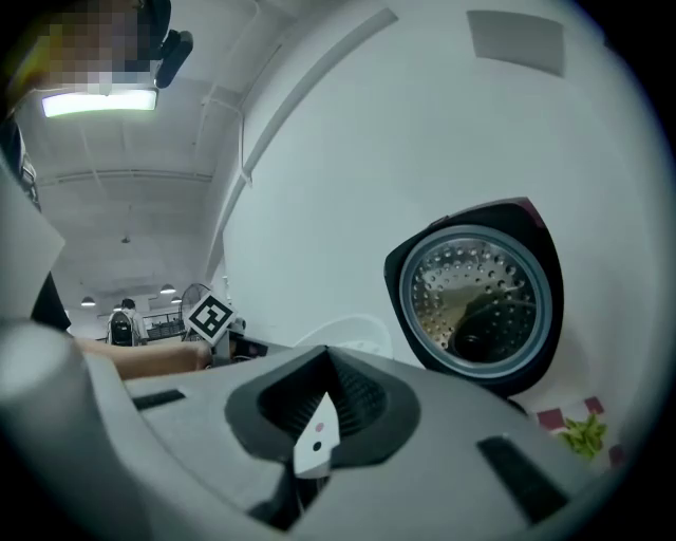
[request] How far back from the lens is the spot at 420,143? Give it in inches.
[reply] 11.5 inches
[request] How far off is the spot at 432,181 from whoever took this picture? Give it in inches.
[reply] 11.6 inches
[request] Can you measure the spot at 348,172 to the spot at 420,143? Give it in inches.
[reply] 8.8 inches
